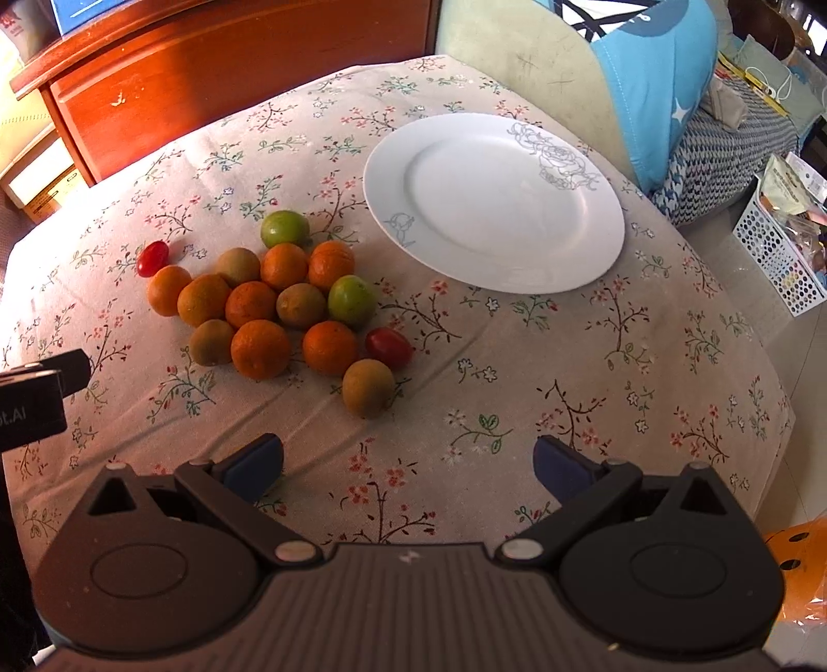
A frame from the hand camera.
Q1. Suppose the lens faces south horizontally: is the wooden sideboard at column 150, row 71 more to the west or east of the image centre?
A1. East.

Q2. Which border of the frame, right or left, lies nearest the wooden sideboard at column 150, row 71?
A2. Left.

